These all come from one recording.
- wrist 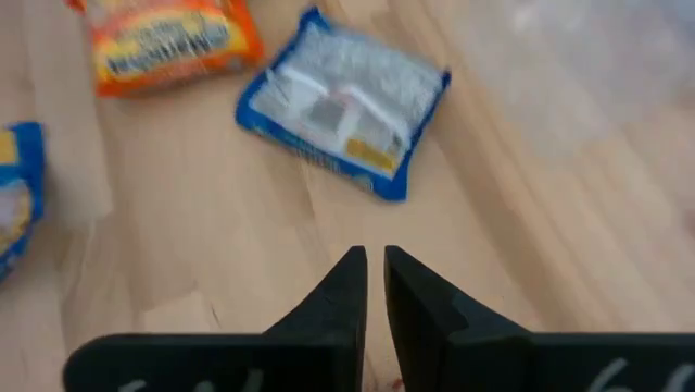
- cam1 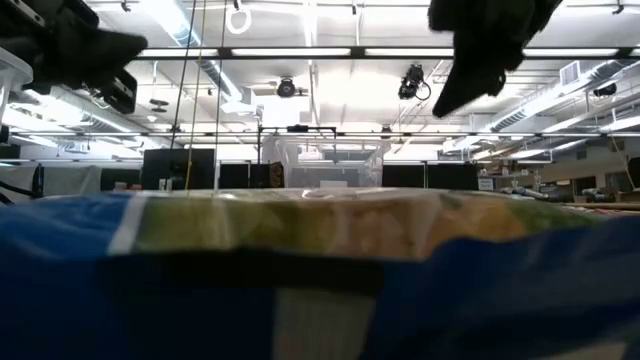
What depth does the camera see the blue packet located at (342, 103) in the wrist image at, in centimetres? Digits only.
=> 26.0
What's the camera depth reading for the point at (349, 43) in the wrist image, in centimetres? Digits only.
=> 27.6
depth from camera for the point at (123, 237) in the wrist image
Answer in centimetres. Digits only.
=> 25.2
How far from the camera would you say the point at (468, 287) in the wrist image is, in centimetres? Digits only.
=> 24.2
